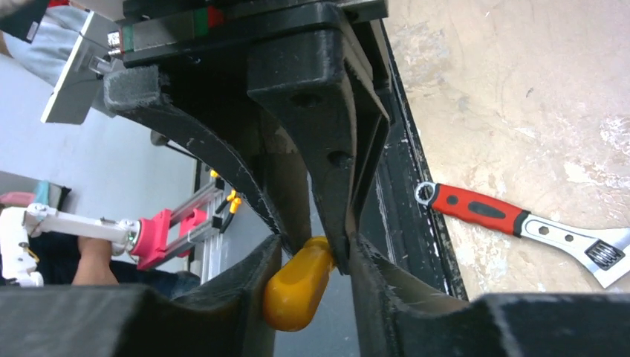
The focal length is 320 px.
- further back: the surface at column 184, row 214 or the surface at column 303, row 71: surface at column 184, row 214
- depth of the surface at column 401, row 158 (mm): 472
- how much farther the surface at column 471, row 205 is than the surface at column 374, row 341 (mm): 282
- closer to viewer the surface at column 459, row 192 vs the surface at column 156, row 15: surface at column 156, row 15
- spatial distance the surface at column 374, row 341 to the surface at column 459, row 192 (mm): 335
